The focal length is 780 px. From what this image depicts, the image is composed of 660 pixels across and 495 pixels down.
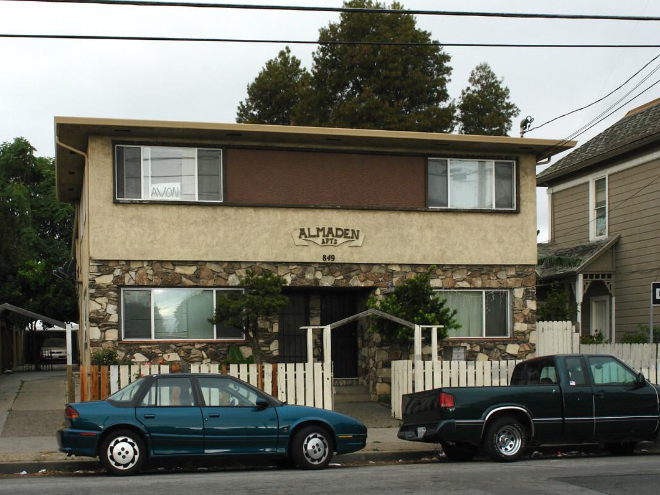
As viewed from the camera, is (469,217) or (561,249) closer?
(469,217)

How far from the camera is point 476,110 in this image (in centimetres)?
3780

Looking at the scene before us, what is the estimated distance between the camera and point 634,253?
22922 millimetres

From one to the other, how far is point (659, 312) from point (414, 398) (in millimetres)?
12612

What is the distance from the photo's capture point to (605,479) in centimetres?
904

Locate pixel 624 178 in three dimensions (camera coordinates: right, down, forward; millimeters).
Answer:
(8792, -2062, 23483)

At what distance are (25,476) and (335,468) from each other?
4.17 metres

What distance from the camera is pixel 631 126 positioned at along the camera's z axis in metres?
24.5

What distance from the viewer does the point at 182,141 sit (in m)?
16.3

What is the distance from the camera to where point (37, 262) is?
3524cm

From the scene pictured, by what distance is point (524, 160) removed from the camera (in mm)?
18334

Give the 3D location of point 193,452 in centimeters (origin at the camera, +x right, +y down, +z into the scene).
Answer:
(-177, 266, 1006)

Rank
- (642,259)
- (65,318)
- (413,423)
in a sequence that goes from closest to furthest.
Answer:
(413,423) < (642,259) < (65,318)

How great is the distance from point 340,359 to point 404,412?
6.20 meters

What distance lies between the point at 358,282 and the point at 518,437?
21.8ft

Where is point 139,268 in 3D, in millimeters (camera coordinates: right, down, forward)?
(-3919, 423, 15946)

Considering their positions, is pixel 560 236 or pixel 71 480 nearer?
pixel 71 480

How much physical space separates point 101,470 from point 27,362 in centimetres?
2578

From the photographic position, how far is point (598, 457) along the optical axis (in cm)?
1174

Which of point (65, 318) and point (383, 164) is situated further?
point (65, 318)

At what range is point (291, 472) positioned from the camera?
10.1 m

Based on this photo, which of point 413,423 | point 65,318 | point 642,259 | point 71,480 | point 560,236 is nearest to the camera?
point 71,480

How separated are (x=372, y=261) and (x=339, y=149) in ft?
8.42
